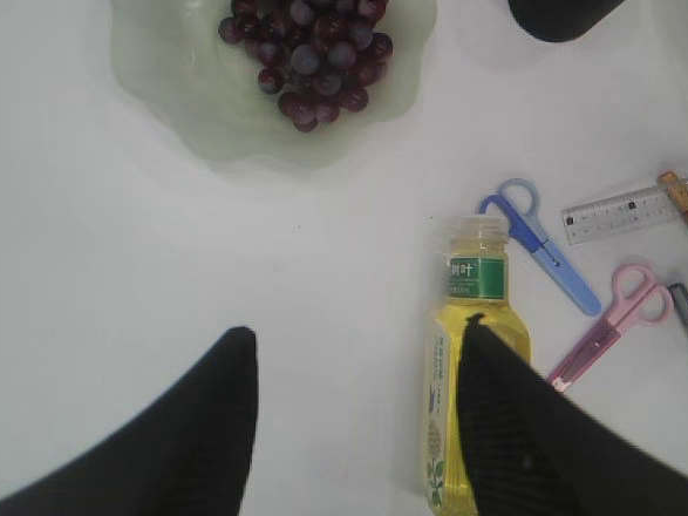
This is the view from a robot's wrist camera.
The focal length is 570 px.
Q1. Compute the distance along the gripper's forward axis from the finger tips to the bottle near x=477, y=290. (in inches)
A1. It's 9.8 inches.

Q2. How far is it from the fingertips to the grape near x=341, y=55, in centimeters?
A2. The grape near x=341, y=55 is 28.0 centimeters away.

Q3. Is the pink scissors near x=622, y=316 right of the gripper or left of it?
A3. My answer: right.

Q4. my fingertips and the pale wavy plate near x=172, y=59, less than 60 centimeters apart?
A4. yes

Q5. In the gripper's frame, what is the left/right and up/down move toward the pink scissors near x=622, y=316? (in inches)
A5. To line the gripper up with the pink scissors near x=622, y=316 in its own frame, it should move 8.2 inches to the right and 6.4 inches down.

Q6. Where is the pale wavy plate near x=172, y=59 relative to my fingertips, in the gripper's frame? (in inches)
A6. Move the gripper 5.1 inches to the left, 1.1 inches up and 12.7 inches forward.

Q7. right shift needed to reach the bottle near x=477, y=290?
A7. yes

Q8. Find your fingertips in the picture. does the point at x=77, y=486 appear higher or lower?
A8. The point at x=77, y=486 is lower in the picture.

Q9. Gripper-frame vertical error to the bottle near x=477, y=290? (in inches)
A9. The TCP, moving up or down in gripper coordinates to center on the bottle near x=477, y=290, needs to go 4.6 inches down.

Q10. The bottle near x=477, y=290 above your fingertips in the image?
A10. Yes.

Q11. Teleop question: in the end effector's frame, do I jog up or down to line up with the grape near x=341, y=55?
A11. In the gripper's own frame, pointing straight at the grape near x=341, y=55 requires the gripper to move up.

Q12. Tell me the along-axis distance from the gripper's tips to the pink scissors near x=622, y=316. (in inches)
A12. The pink scissors near x=622, y=316: 11.5 inches.

